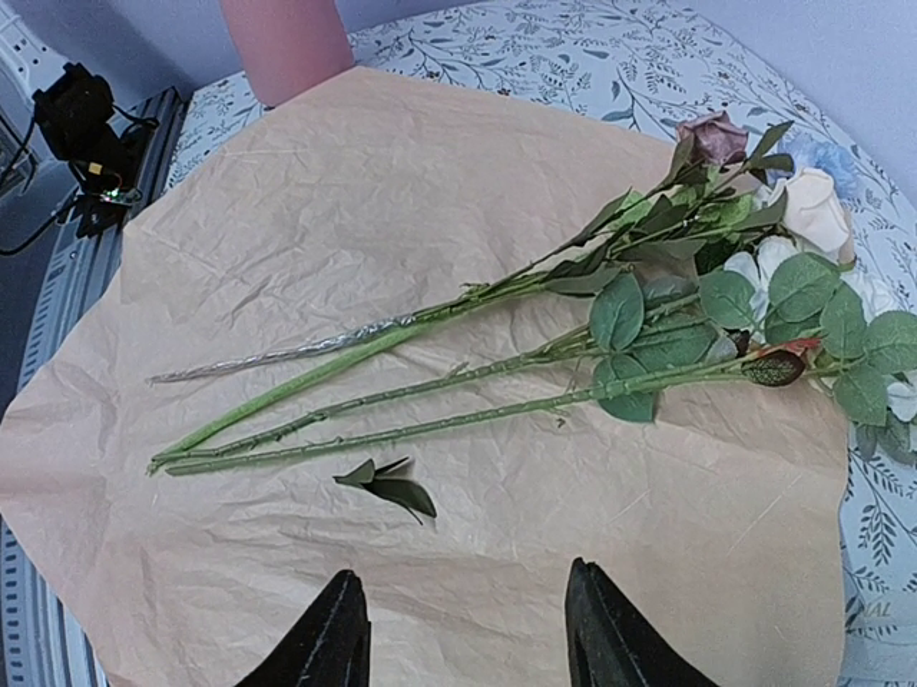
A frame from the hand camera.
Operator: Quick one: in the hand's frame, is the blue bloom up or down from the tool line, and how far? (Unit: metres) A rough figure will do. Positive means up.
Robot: +0.10
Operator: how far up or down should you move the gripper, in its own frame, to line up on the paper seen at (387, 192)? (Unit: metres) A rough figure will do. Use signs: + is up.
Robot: +0.04
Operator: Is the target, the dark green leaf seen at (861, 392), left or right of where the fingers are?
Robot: right
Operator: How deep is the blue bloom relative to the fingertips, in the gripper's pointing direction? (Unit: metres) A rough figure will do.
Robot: 0.28
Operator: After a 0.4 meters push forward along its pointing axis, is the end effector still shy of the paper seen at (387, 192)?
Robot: No.
